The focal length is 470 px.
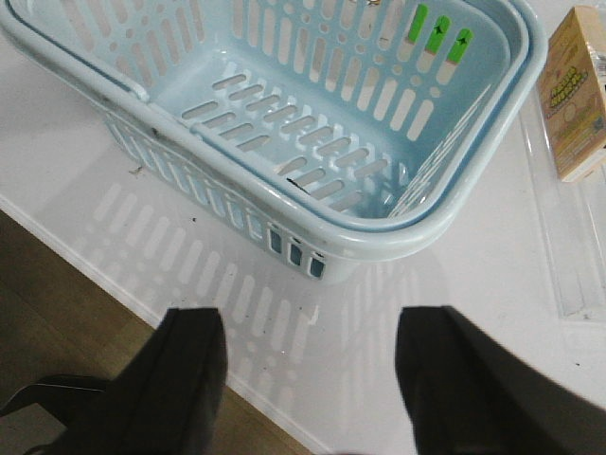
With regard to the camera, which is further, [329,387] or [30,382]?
[30,382]

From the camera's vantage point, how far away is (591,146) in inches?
16.80

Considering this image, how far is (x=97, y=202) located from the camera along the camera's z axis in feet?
1.403

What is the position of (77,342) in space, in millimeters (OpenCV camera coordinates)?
(-546, 309, 1153)

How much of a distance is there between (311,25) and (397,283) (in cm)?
24.4

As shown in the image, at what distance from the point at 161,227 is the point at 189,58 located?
0.180m

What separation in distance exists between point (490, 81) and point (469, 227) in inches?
6.53

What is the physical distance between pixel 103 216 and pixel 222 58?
0.210m

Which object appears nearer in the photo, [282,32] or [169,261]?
[169,261]

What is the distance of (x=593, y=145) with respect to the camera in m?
0.424

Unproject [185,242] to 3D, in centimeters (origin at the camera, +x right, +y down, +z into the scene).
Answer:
(-10.3, 2.3, 41.9)

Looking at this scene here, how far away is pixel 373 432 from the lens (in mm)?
368

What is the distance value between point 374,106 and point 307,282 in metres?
0.179

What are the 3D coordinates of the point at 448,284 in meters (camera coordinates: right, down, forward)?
(0.134, 0.062, 0.422)

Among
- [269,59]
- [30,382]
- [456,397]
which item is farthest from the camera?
[30,382]

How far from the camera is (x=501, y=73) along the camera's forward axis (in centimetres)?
30.3

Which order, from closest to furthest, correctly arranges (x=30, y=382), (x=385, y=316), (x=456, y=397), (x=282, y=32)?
(x=456, y=397), (x=385, y=316), (x=282, y=32), (x=30, y=382)

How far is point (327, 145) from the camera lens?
1.528 ft

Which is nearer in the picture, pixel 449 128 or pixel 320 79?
pixel 449 128

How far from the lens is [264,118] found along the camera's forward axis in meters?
0.474

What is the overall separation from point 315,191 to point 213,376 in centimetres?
34.8

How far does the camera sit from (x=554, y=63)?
0.492 metres

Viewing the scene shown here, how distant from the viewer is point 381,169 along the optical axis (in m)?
0.459
